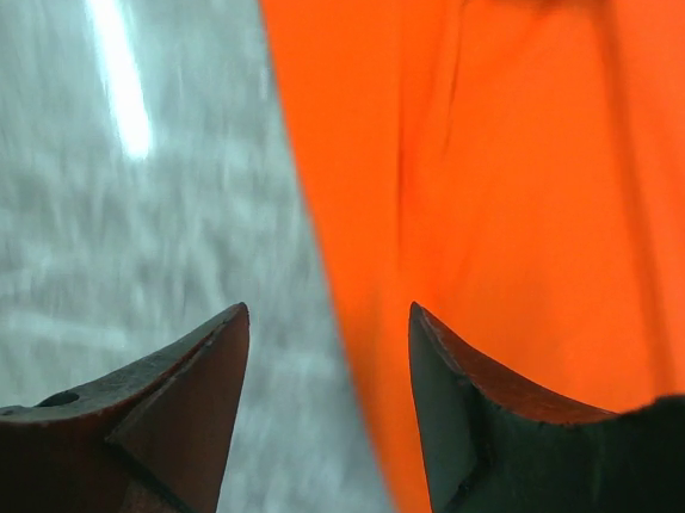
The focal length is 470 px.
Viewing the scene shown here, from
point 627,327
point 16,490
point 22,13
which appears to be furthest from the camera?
point 627,327

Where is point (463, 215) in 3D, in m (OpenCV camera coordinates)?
(0.064, -0.022, 0.248)

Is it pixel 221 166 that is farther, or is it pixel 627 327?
pixel 627 327

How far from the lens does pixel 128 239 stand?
237 mm

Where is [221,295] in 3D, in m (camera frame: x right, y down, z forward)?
(-0.063, 0.020, 0.245)

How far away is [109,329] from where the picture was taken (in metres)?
0.242

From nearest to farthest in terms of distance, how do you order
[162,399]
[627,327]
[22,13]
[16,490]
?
1. [16,490]
2. [162,399]
3. [22,13]
4. [627,327]

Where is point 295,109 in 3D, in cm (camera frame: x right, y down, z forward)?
(-2.3, -7.3, 23.1)

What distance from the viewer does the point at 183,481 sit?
91mm

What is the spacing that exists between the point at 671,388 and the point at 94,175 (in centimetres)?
33.8

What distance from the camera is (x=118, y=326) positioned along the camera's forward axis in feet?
0.796

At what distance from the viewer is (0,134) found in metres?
0.224

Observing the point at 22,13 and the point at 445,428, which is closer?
the point at 445,428

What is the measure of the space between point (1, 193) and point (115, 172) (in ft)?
0.182

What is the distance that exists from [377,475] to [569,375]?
12.5 centimetres

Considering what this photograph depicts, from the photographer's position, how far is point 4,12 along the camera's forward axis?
21.7cm

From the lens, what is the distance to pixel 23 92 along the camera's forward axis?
8.77 inches

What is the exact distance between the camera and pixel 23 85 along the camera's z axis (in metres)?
0.222

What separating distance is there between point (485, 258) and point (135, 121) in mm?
192

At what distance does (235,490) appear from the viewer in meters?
0.262

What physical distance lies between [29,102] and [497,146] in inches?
9.18

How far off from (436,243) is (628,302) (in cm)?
11.9

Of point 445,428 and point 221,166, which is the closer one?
point 445,428
